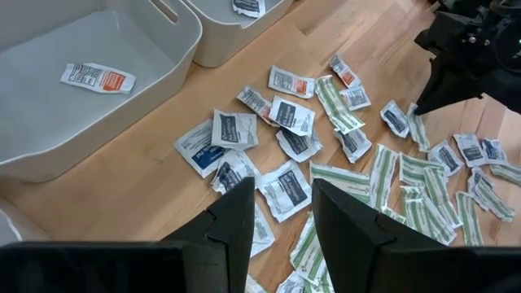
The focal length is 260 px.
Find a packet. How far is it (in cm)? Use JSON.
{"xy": [294, 85], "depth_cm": 34.6}
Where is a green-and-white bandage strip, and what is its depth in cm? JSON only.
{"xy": [346, 122], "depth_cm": 34.4}
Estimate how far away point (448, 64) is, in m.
0.356
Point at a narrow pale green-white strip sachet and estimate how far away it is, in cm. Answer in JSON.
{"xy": [384, 161], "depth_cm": 35.3}
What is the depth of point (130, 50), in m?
0.284
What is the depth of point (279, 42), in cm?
36.4
